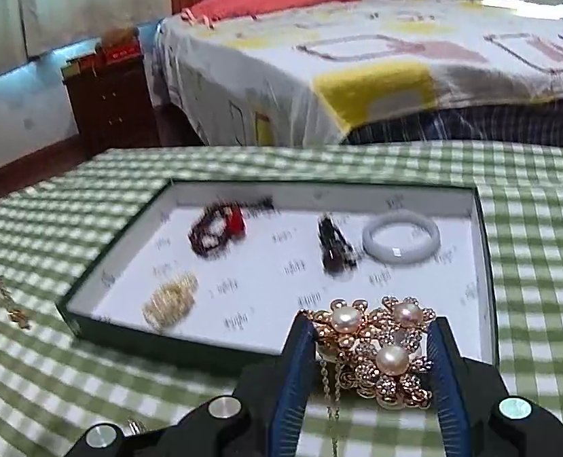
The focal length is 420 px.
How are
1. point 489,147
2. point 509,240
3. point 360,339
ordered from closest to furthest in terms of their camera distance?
point 360,339, point 509,240, point 489,147

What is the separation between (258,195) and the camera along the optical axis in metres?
0.44

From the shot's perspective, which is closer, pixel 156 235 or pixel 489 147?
pixel 156 235

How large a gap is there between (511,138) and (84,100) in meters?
2.03

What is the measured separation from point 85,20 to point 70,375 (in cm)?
238.9

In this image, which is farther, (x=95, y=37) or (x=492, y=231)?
(x=95, y=37)

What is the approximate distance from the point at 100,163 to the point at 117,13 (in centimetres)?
189.2

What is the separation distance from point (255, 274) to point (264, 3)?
196.9cm

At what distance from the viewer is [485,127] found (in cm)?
73.2

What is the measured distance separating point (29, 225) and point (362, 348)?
0.56 meters

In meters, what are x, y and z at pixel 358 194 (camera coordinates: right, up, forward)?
(0.074, 0.033, 0.399)

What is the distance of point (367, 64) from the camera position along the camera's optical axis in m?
0.67

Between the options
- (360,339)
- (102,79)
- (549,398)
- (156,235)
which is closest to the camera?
(360,339)

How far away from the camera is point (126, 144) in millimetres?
2209

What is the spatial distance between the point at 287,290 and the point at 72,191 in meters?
0.43

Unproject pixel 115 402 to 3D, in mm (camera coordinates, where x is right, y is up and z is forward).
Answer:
(-125, -121, 267)

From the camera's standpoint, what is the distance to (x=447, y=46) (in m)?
0.79

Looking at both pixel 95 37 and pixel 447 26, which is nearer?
pixel 447 26

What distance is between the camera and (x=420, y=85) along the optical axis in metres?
0.64

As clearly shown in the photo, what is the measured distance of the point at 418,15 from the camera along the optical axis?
1.25 metres

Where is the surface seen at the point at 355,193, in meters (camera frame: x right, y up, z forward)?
(0.071, 0.034, 0.399)

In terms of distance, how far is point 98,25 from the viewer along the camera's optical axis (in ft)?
6.81

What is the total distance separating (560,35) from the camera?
0.98 meters
